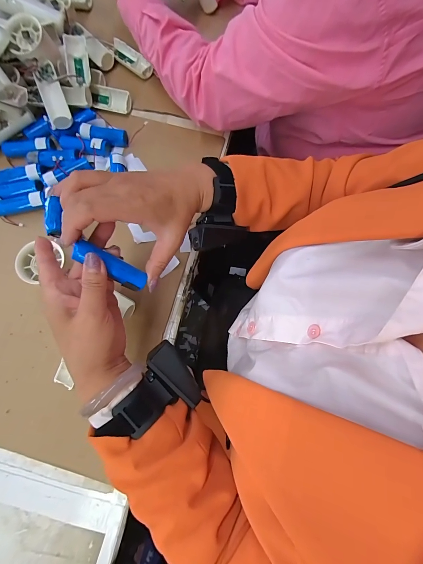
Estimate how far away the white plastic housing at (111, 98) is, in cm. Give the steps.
Edge pixels: (91, 94), (132, 104)
True span ≈ 6.8 cm
Span in the image = √((132 − 91)² + (104 − 94)²) = 42 px
Focal length ≈ 270 px
Depth = focal length × true span / span in the image = 270 × 6.8 / 42 = 43.7 cm
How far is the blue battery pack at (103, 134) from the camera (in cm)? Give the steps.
Edge pixels: (78, 130), (128, 140)
True span ≈ 8.0 cm
Span in the image = √((128 − 78)² + (140 − 130)²) = 51 px
Depth = focal length × true span / span in the image = 270 × 8.0 / 51 = 42.4 cm
